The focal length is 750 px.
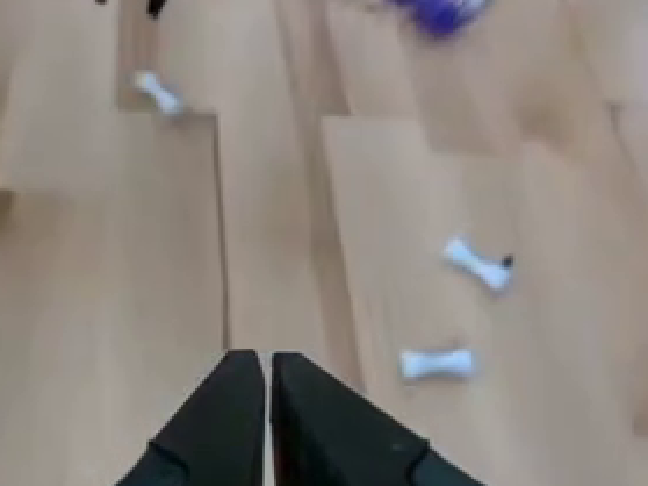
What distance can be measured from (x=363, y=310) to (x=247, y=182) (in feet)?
0.225

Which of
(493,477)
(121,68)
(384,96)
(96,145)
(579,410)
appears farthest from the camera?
(384,96)

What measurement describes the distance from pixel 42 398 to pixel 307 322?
0.093 metres

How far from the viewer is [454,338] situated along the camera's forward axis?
0.273 m

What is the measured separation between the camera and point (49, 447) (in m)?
0.218

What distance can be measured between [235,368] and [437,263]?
19.9cm

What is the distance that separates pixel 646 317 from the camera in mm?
296

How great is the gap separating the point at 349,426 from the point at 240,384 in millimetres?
17

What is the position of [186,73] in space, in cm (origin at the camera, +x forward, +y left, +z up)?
(32.3, 6.0, 7.4)

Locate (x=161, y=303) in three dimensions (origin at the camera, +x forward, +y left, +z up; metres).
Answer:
(0.255, 0.056, -0.021)

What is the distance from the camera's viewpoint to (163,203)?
11.03 inches

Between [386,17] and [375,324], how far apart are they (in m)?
0.171

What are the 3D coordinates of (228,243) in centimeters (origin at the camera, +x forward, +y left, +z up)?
(27.6, 3.6, 0.0)

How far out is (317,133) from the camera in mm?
317

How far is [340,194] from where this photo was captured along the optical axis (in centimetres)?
30.0

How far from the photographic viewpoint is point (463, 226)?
0.303 m

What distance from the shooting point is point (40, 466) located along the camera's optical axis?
0.214 meters

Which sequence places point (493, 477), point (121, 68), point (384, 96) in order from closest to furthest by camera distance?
point (493, 477) → point (121, 68) → point (384, 96)

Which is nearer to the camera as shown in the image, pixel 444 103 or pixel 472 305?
pixel 472 305

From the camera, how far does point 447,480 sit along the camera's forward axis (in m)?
0.071

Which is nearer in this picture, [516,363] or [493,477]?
[493,477]

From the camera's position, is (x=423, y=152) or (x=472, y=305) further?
(x=423, y=152)

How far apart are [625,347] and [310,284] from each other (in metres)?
0.113
